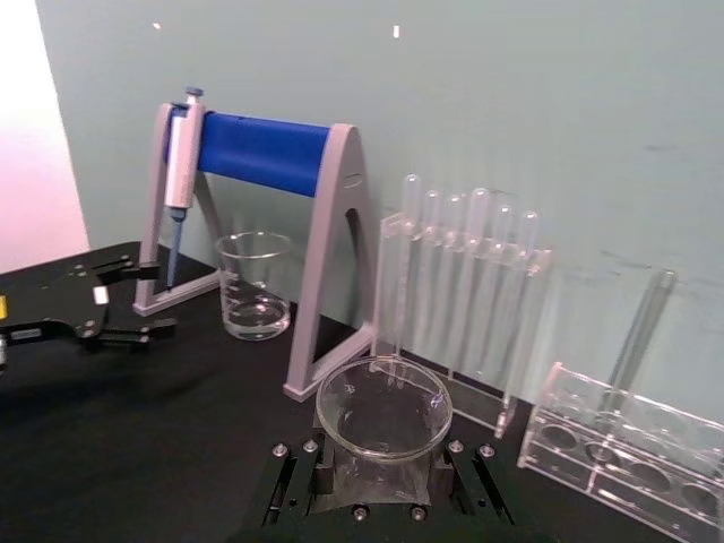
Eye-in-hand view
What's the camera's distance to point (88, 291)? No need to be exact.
38 centimeters.
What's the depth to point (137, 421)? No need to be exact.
42 centimeters.
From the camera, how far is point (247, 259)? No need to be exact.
51 centimeters.
